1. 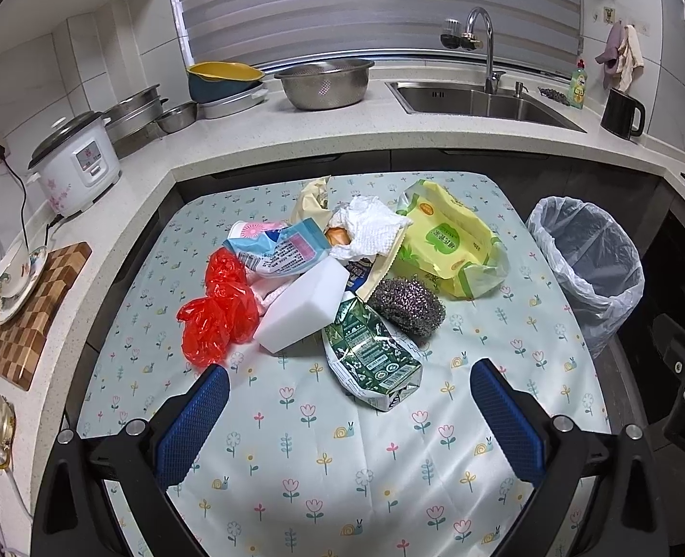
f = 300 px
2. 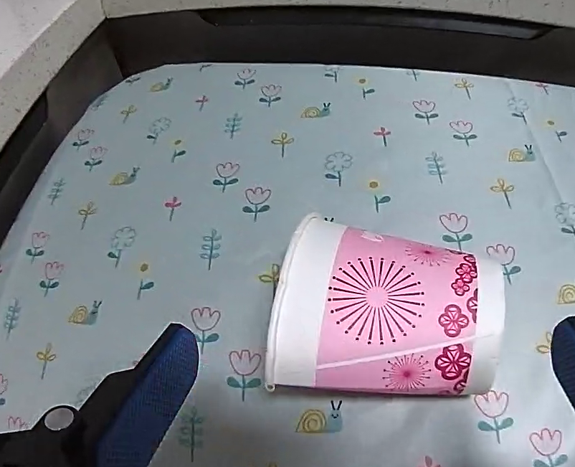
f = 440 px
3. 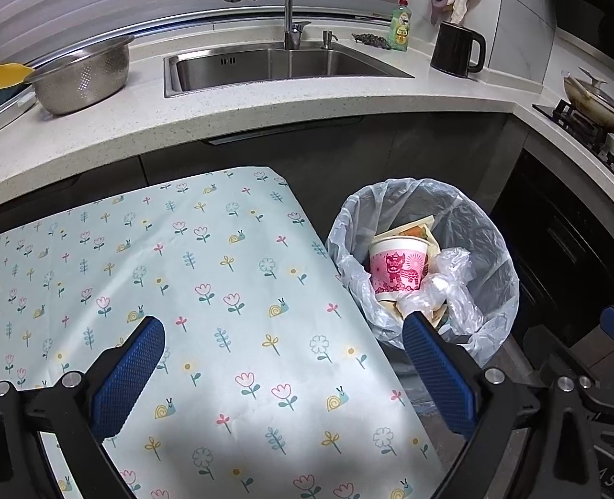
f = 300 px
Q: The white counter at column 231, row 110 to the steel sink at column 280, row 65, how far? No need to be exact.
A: Just about 54 cm.
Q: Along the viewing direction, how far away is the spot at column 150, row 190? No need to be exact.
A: Somewhere near 36 cm.
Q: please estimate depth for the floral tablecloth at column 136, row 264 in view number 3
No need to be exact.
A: About 28 cm from the camera.
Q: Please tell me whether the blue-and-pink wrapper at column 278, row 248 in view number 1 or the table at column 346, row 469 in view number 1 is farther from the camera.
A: That would be the blue-and-pink wrapper.
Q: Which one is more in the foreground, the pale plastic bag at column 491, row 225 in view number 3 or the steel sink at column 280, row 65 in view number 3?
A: That would be the pale plastic bag.
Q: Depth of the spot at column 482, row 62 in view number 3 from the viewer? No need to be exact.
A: 65 cm.
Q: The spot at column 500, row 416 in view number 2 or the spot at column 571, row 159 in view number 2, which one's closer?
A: Closer: the spot at column 500, row 416 in view number 2
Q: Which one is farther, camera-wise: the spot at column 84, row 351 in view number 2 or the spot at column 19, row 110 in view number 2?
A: The spot at column 19, row 110 in view number 2 is the more distant one.
